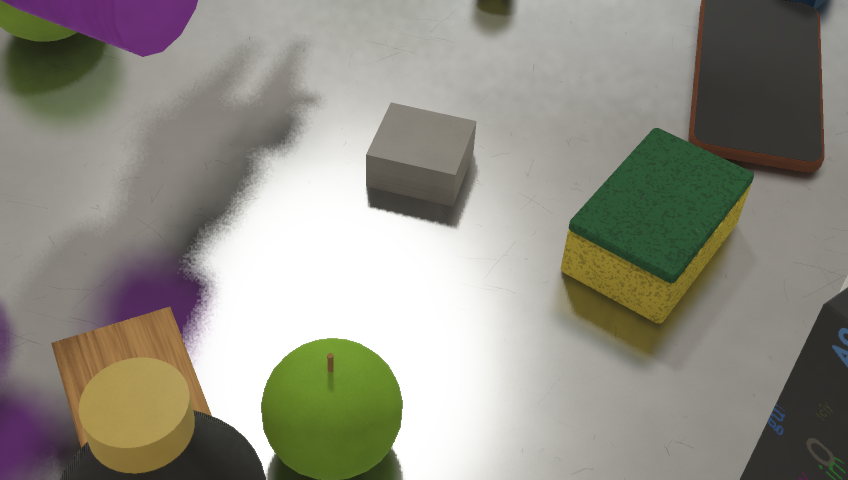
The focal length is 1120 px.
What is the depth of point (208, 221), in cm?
59.3
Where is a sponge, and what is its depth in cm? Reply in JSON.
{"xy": [655, 223], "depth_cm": 55.2}
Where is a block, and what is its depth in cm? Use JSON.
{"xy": [420, 154], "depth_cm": 60.0}
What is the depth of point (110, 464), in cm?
30.7
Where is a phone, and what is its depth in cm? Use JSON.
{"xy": [759, 83], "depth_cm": 67.7}
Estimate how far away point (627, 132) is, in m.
0.654
